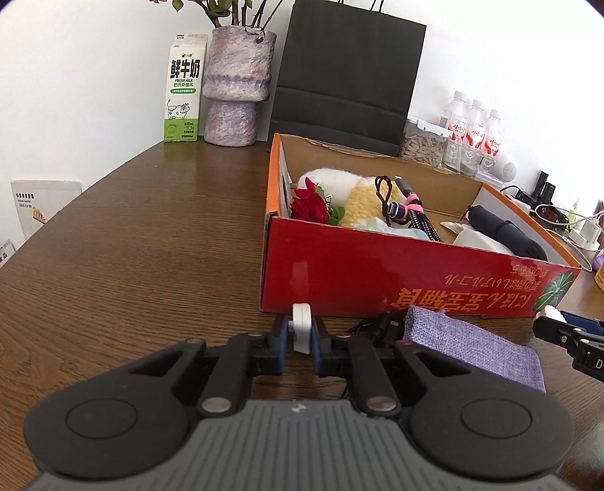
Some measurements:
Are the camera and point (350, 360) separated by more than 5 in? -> no
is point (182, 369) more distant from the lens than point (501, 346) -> no
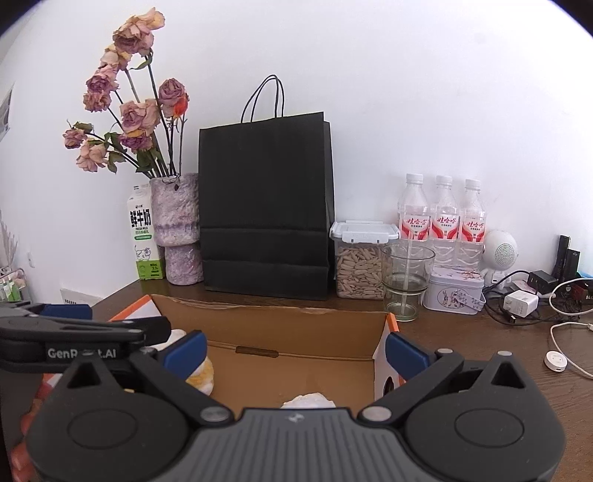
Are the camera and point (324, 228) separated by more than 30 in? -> no
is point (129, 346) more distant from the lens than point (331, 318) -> no
